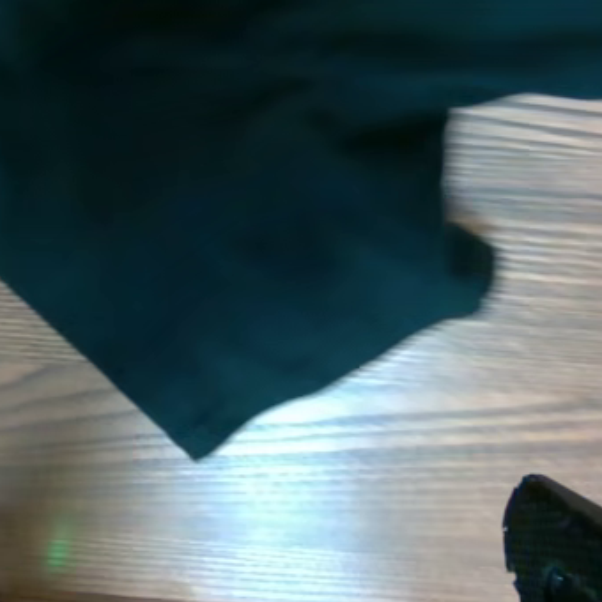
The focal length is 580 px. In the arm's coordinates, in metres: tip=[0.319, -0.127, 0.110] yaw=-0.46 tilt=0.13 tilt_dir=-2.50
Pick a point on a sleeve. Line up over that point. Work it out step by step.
Sleeve: pixel (209, 220)
Going straight down, the gripper lands at: (267, 203)
Error right in the image ~ -0.020 m
Error up in the image ~ -0.008 m
Image right, in the arm's axes = (cos(yaw), sin(yaw)) = (cos(-0.46), sin(-0.46)) = (0.896, -0.444)
Image up, in the arm's axes = (-sin(yaw), cos(yaw)) = (0.444, 0.896)
Move = error right * image right + error up * image up = -0.020 * (0.896, -0.444) + (-0.008) * (0.444, 0.896) = (-0.021, 0.002) m
Goal = tip + move = (0.319, -0.127) + (-0.021, 0.002) = (0.298, -0.125) m
Distance to move = sqrt((-0.021)**2 + 0.002**2) = 0.021 m
Lined up before the move (within 0.02 m)? 0.021 >= 0.02, so no
